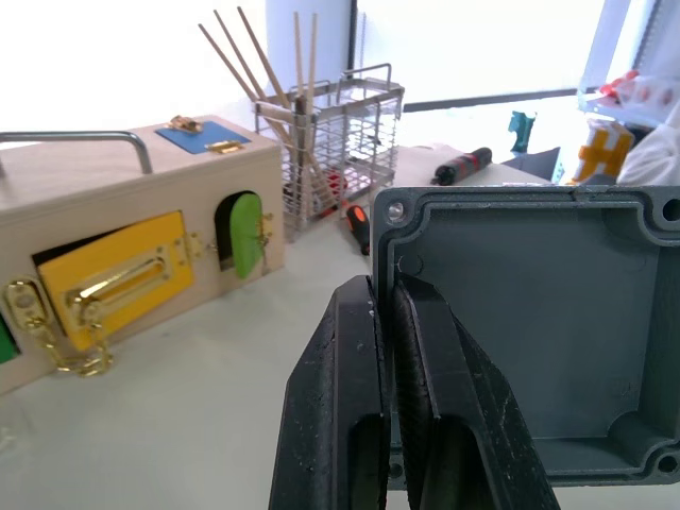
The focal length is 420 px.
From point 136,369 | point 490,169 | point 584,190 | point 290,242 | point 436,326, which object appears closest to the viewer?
point 436,326

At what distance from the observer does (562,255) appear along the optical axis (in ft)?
0.337

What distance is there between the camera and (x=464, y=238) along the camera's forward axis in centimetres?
10.3

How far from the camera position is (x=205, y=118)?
42.6cm

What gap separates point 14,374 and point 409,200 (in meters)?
0.335

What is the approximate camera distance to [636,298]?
0.105m

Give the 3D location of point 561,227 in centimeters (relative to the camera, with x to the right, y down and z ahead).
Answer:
(5.3, -0.6, 10.1)

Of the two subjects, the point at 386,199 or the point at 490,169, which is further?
the point at 490,169

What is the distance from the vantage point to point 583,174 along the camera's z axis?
1.276 meters

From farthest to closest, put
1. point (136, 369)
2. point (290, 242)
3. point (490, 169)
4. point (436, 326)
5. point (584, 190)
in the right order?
point (490, 169), point (290, 242), point (136, 369), point (584, 190), point (436, 326)

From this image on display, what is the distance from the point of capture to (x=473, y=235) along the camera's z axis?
0.338ft

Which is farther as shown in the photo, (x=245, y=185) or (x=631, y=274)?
(x=245, y=185)

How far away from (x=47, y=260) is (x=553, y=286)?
29.8cm

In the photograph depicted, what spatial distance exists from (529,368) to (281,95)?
368mm

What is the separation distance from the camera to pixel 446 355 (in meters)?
0.066

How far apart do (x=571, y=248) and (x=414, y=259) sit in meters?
0.039

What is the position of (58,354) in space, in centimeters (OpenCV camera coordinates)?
(-20.7, 7.4, 30.0)

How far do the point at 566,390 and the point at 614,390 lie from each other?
0.012m

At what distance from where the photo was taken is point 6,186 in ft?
0.901

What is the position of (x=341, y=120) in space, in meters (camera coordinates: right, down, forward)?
(-0.001, -0.147, 0.464)

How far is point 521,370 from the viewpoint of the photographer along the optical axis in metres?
0.109

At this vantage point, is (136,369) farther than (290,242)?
No

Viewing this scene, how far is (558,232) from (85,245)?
0.954ft
